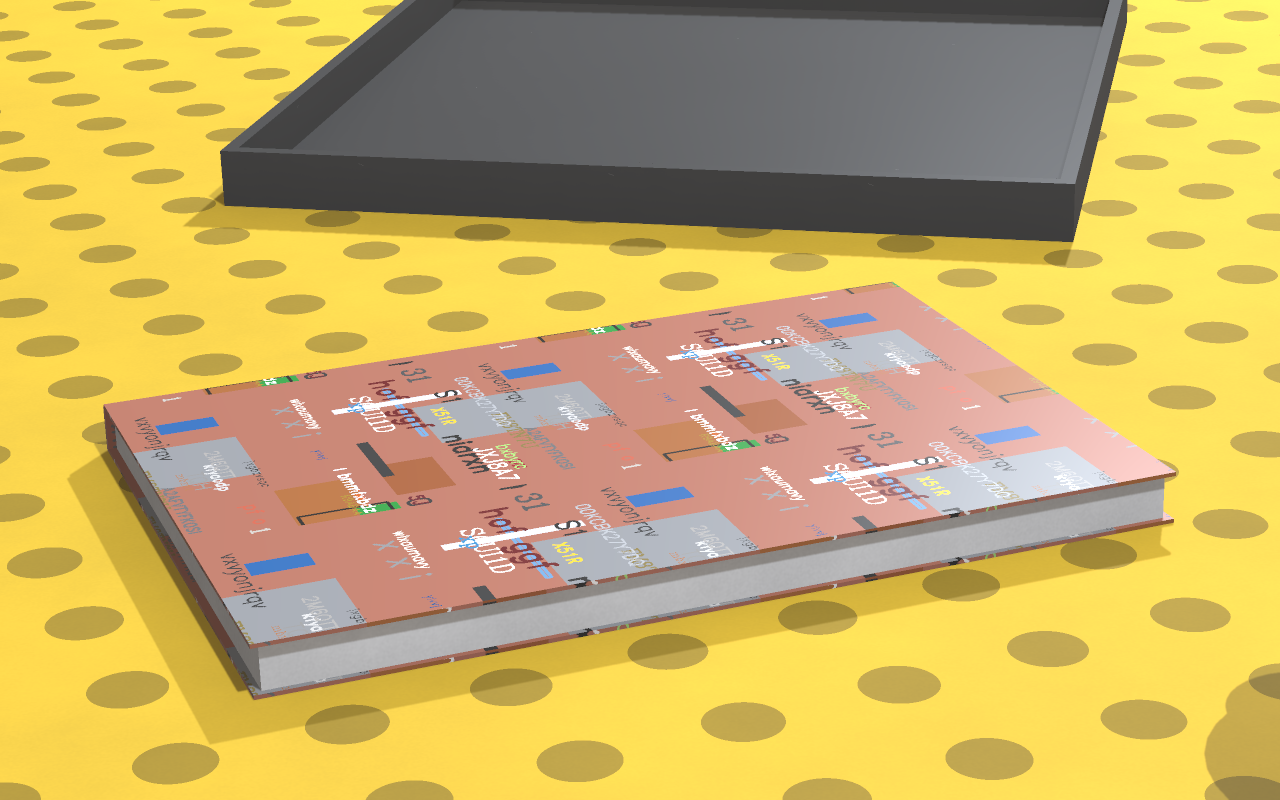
Prompt: whether the point at [593, 12] is farther from the viewer than the book @ [609, 481]
Response: Yes.

Prompt: please estimate depth for the tray @ [703, 111]
Give it in centimeters.
Response: 98.6

Prompt: How far is the point at [758, 597] from me, looking through this camera, in centimeters?
Response: 62.9

Prompt: How far away from the viewer does the point at [906, 398] sit, in centimeters?
Response: 70.5

